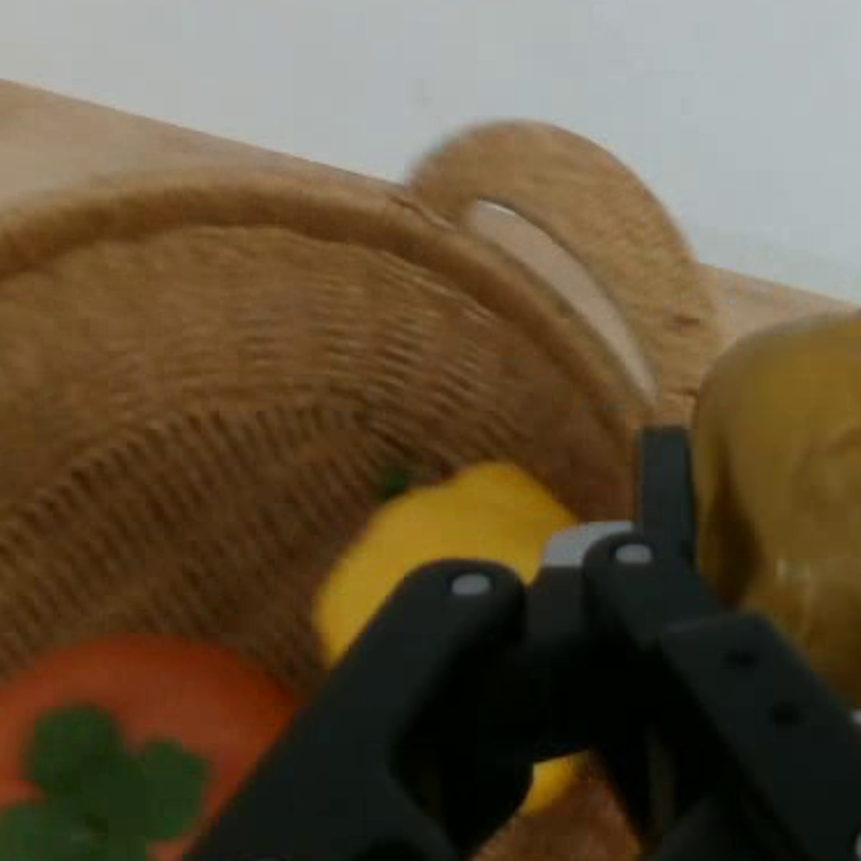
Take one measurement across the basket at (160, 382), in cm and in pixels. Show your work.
True span: about 13.4 cm
Opposite edges: (89, 187), (308, 606)
Apparent span = sqrt((308 - 89)^2 + (606 - 187)^2) = 473 px
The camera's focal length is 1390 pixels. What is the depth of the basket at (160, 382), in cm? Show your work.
Distance = focal length * true span / apparent span = 1390 * 13.4 / 473 = 39.4 cm
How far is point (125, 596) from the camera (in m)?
0.41
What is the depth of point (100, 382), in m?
0.41
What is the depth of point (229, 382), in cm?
41.7
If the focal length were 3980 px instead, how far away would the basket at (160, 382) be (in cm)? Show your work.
Distance = focal length * true span / apparent span = 3980 * 13.4 / 473 = 112.8 cm
